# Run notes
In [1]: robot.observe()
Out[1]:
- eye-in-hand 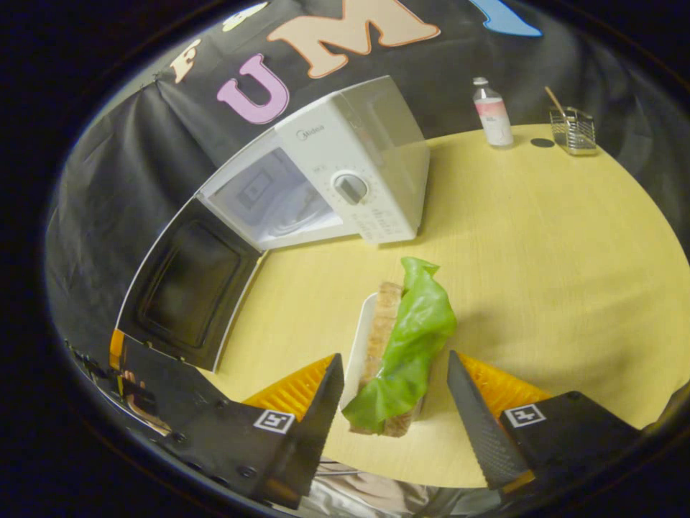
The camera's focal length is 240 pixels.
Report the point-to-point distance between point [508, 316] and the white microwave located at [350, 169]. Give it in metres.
about 0.246 meters
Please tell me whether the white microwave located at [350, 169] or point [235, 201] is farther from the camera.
point [235, 201]
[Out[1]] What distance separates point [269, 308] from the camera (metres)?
about 0.401 meters
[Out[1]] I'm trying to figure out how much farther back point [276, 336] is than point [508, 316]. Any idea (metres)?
about 0.174 meters
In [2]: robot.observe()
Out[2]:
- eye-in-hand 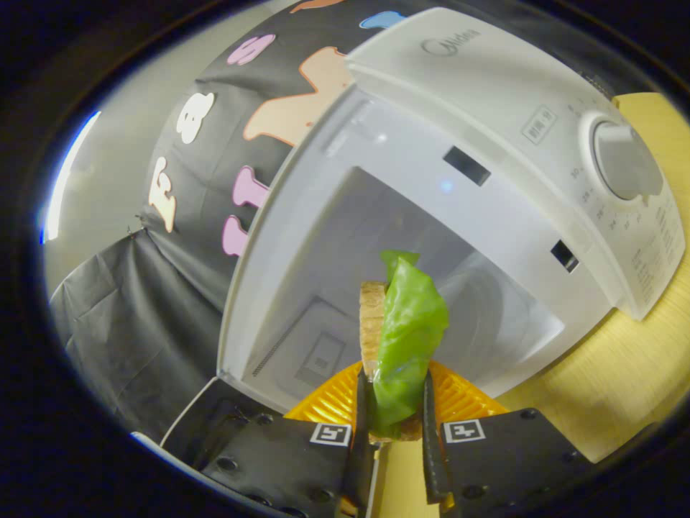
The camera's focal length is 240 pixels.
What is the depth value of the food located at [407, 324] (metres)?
about 0.102 meters
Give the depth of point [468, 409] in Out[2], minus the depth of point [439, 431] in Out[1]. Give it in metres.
-0.068 meters
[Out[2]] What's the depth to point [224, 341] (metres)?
about 0.187 meters
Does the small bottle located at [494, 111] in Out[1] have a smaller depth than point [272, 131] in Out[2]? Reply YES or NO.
YES
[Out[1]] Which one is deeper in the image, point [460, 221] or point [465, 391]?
point [460, 221]
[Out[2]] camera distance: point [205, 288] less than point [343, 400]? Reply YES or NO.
NO
